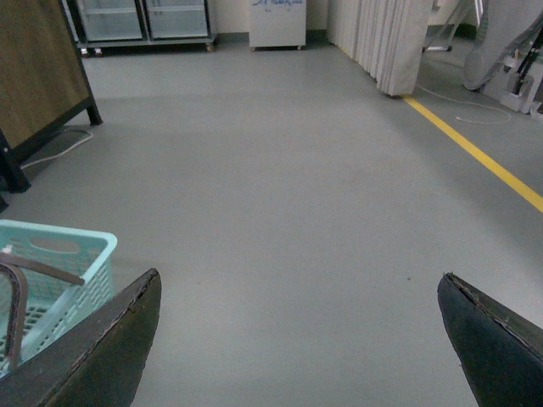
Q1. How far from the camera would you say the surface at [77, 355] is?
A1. 6.5 cm

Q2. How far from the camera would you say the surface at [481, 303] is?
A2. 8.2 cm

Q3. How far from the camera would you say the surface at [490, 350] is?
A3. 7.9 cm

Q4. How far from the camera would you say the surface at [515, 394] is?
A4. 7.2 cm

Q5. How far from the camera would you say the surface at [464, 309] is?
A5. 8.7 cm

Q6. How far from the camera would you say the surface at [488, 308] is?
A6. 8.1 cm

